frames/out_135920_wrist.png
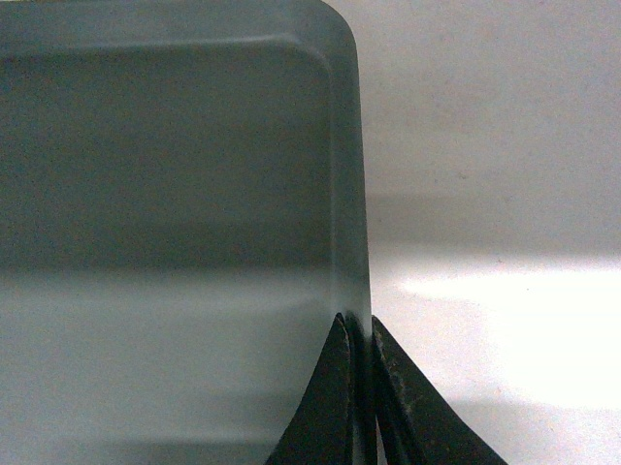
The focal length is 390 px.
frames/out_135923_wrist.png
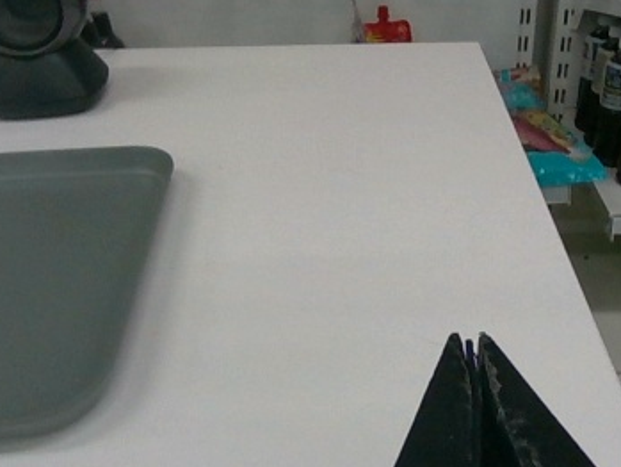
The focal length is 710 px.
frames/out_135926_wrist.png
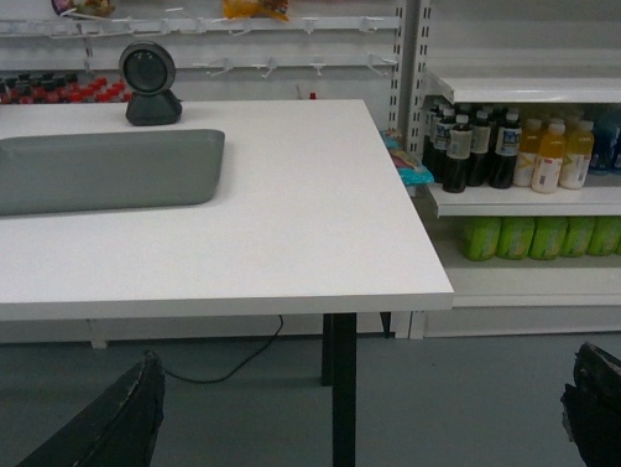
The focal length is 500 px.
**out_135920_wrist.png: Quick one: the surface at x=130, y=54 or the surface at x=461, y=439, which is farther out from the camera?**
the surface at x=130, y=54

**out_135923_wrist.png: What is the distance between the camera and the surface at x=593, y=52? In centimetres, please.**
114.8 centimeters

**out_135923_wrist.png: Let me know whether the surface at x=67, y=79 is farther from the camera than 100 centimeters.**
no

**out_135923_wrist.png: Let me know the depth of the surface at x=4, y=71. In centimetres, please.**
61.0 centimeters

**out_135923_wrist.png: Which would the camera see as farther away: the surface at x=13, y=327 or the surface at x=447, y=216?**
the surface at x=447, y=216

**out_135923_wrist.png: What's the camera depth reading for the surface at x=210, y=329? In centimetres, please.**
37.6 centimeters

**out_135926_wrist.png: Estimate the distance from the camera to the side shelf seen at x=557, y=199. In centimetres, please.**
133.2 centimeters

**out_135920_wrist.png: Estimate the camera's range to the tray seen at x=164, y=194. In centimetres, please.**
12.8 centimeters

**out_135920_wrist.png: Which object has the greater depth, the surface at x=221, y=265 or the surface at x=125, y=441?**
the surface at x=221, y=265

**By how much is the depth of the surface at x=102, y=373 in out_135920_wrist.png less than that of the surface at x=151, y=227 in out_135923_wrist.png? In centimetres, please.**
34.8 centimeters

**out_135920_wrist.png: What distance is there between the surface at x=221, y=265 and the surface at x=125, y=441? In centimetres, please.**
5.0 centimeters

